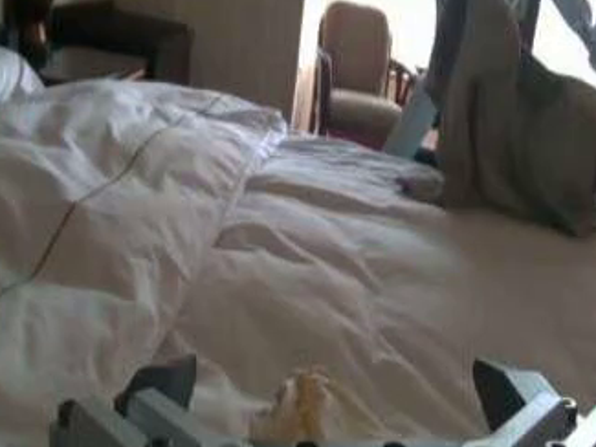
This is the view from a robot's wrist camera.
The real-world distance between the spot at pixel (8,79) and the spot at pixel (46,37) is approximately 2 feet.
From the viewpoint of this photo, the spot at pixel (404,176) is 5 feet away.
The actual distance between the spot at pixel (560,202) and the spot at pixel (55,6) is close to 8 feet.
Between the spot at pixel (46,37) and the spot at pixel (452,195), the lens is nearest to the spot at pixel (452,195).
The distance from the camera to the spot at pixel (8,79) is 5 feet.
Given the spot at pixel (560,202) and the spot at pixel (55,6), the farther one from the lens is the spot at pixel (55,6).
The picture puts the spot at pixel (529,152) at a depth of 4 feet.
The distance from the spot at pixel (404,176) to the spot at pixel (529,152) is 1 foot.
